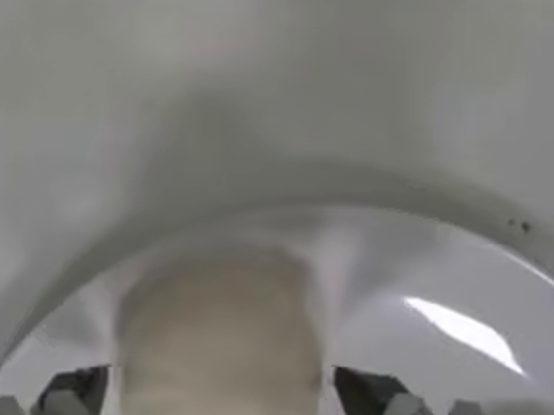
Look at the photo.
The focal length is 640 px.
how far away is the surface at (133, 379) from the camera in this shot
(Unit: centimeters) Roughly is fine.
24 cm
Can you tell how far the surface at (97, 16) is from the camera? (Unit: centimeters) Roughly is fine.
27 cm
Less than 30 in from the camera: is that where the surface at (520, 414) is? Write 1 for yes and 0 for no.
1
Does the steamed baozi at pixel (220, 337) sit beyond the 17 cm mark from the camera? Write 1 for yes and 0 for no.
1
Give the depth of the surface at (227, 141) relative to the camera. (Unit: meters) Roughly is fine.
0.28 m
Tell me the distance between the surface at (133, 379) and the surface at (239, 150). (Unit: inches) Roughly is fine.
4 in
